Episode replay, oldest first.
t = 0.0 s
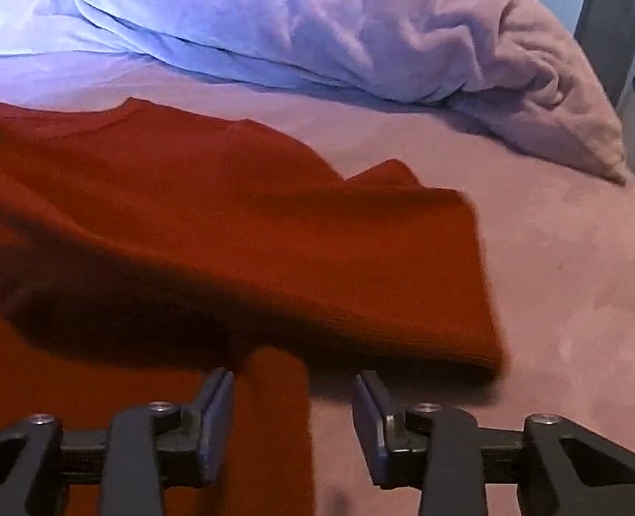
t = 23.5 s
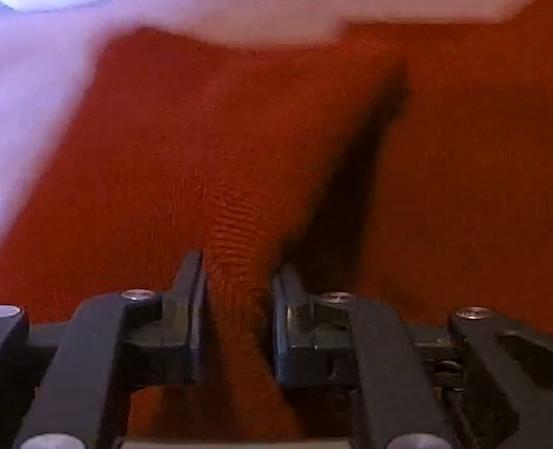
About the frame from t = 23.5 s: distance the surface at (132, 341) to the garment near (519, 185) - 12cm
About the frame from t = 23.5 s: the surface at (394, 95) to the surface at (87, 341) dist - 14cm
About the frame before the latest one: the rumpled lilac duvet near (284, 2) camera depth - 51cm
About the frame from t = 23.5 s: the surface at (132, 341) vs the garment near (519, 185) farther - the garment near (519, 185)
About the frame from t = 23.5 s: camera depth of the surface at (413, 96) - 19cm
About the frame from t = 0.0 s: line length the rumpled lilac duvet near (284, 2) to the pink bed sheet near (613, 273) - 39cm
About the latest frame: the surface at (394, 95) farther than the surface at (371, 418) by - 12cm
